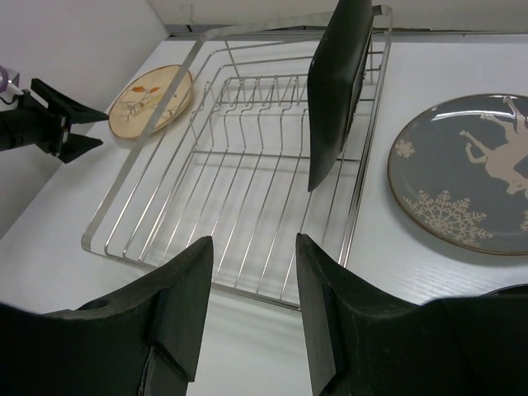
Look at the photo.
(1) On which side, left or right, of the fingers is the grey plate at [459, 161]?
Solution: right
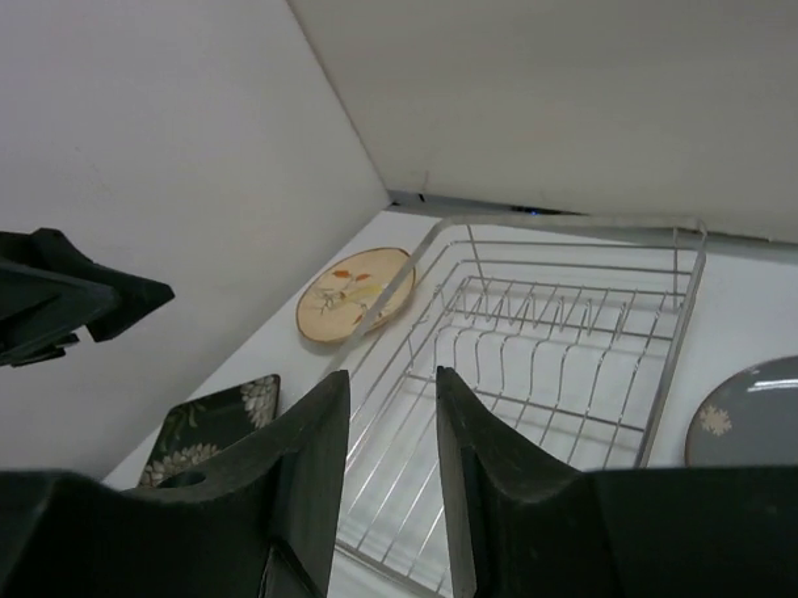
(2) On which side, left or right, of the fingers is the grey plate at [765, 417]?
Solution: right
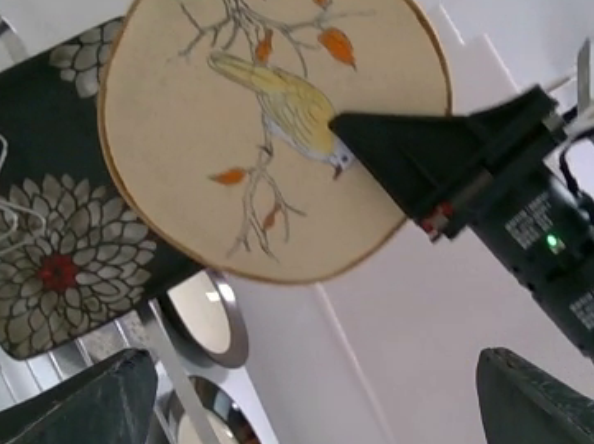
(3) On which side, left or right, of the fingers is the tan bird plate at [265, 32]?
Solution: left
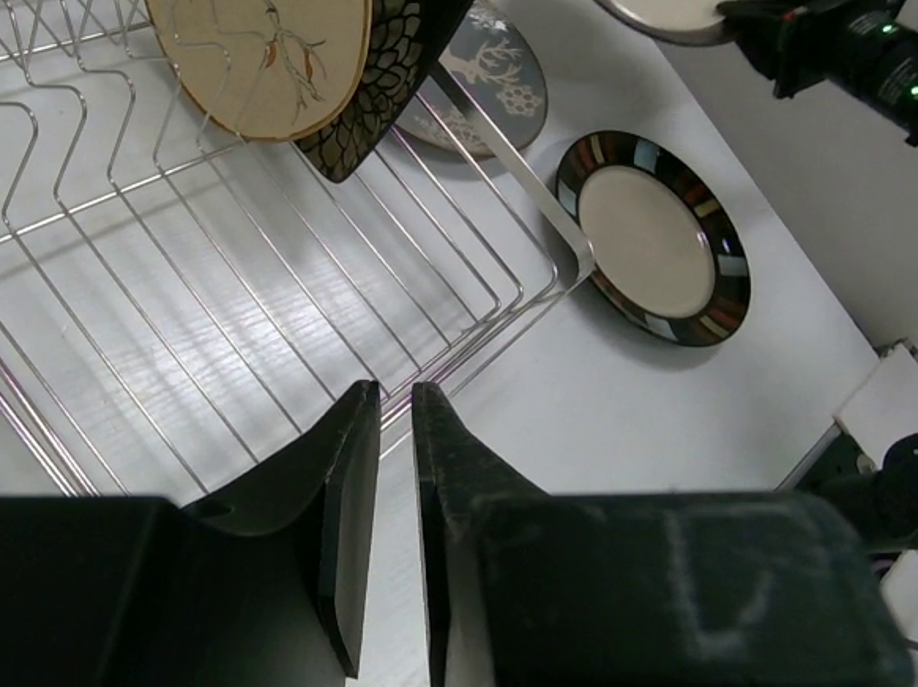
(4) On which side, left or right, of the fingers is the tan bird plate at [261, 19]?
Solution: left
